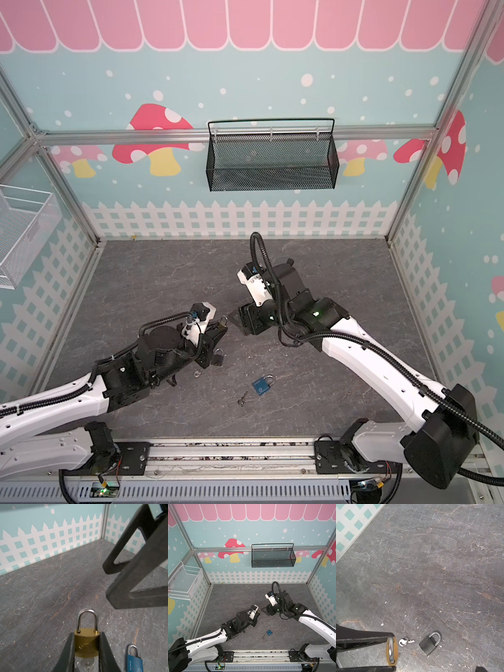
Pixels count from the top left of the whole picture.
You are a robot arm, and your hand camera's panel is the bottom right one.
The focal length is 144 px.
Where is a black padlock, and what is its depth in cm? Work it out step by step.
Location: (428, 644)
Opposite edges: (422, 650), (440, 634)
Span in the image = sqrt((440 - 422)**2 + (650 - 634)**2) = 24 px
Physical span ~ 5.2 cm
Distance = focal length * physical span / span in the image = 144 * 5.2 / 24 = 31.2 cm
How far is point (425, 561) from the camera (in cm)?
42.0
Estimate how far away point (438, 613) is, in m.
0.355
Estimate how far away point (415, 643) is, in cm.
34.8
